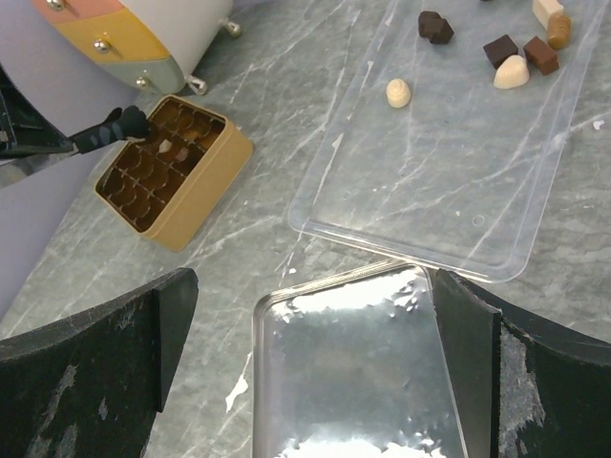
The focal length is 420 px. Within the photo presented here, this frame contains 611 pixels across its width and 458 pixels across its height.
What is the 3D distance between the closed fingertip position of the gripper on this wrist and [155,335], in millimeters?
56

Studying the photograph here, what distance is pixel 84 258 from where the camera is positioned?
25.85 inches

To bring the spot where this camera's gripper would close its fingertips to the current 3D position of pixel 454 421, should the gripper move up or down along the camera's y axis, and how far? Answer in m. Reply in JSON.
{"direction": "down", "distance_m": 0.126}

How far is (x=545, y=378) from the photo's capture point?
0.070 meters

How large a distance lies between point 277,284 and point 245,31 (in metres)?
0.488

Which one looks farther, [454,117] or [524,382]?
[454,117]

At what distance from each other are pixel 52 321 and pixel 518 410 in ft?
2.274

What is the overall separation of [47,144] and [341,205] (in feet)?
1.041

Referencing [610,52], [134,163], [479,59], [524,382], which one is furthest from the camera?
[134,163]

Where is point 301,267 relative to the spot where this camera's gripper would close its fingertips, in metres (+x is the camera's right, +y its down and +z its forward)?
(-0.007, 0.023, 0.288)

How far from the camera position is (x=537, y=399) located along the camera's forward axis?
73 mm

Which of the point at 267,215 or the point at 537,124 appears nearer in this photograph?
the point at 537,124

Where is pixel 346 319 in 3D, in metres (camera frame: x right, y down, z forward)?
(0.038, 0.084, 0.386)

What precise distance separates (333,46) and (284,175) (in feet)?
0.691

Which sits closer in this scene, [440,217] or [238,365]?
[440,217]

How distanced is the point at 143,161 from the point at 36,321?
29.9 cm

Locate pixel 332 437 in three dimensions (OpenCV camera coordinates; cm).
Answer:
(2.3, 17.4, 34.5)

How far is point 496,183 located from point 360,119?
18.5 centimetres

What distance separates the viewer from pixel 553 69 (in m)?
0.381

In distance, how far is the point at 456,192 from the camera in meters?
0.384

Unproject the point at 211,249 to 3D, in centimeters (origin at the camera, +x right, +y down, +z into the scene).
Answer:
(-11.5, 2.5, 51.8)

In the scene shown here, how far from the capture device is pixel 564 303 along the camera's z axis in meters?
0.299

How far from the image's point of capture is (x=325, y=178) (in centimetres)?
47.6

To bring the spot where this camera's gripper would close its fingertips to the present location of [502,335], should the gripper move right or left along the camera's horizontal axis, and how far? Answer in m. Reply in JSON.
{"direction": "right", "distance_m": 0.040}

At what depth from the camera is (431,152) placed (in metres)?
0.418

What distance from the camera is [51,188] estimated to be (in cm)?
73.8

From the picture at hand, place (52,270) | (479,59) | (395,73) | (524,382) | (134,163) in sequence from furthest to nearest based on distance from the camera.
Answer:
(52,270)
(134,163)
(395,73)
(479,59)
(524,382)
